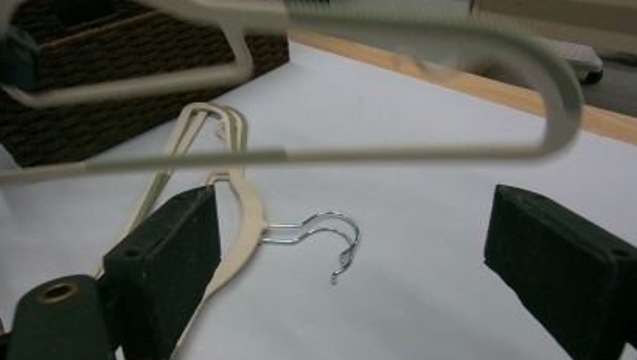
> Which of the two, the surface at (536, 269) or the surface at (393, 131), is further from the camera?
surface at (393, 131)
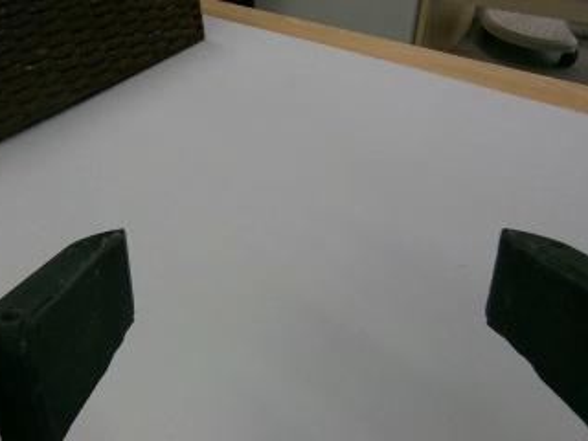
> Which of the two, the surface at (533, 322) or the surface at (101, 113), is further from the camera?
surface at (101, 113)
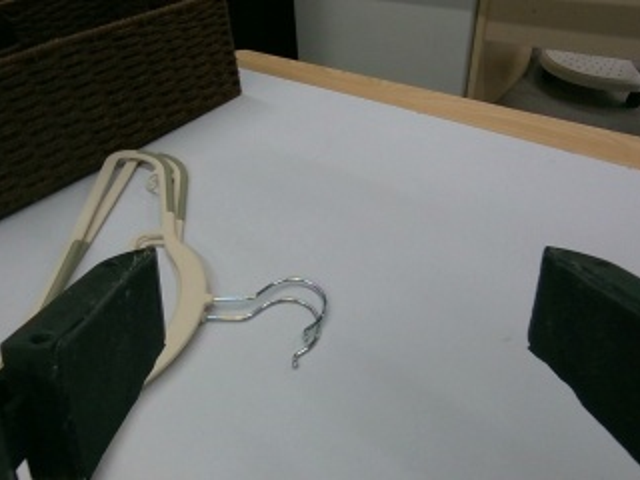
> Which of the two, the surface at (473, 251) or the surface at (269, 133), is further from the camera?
surface at (269, 133)
